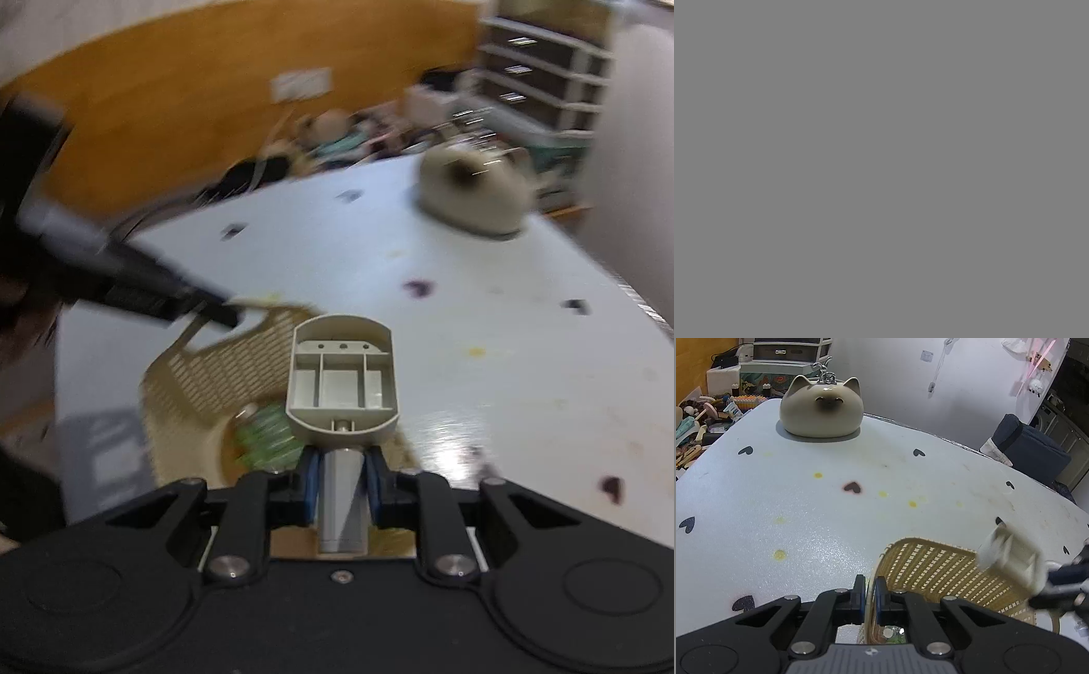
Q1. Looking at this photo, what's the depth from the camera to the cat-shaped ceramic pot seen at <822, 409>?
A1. 15.9 inches

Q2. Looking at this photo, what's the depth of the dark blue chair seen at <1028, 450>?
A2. 29.8 inches

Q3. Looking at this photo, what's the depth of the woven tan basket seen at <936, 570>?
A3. 8.6 inches

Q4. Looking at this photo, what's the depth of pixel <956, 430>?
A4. 48.0 inches

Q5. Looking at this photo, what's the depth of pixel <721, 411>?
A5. 29.7 inches

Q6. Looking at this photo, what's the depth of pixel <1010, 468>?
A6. 23.8 inches

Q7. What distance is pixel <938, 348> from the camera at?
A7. 36.6 inches

